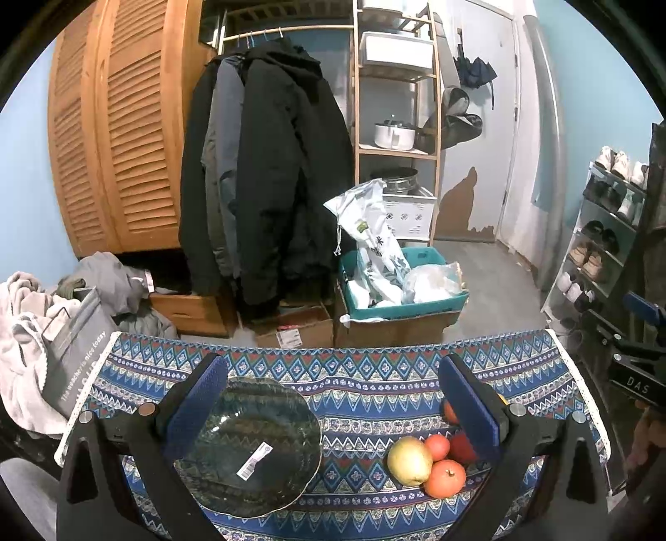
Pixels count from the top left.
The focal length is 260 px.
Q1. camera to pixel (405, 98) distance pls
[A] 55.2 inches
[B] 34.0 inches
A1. B

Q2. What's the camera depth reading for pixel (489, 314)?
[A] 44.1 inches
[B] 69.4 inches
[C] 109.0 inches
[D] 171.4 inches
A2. A

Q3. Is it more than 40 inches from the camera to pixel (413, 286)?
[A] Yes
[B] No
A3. B

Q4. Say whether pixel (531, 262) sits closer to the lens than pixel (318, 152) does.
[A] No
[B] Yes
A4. A

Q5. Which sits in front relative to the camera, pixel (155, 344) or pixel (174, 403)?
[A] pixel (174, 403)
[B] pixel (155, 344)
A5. A

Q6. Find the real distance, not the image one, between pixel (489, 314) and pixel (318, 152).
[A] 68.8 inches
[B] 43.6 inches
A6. B

